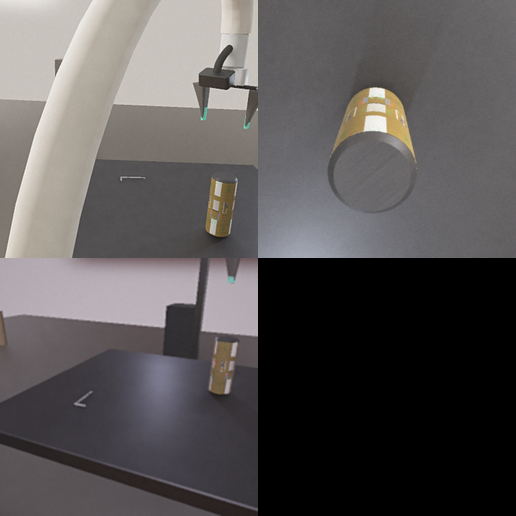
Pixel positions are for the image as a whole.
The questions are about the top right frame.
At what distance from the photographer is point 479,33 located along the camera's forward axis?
0.322 m

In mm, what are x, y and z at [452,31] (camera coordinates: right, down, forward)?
(56, -85, 321)

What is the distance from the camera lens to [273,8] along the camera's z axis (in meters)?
0.313

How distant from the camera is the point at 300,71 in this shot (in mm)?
330

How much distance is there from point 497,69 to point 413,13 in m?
0.091

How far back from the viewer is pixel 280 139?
0.349 metres

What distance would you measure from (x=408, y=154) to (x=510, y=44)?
0.172m

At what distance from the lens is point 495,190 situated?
369 mm

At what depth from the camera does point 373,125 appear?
221 mm

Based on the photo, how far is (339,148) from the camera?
21.3cm

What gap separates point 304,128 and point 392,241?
14.9 cm

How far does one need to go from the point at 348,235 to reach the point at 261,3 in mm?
235

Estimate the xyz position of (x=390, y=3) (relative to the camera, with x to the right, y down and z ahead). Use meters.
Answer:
(0.003, -0.106, 0.314)

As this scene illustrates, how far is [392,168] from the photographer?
21.4cm
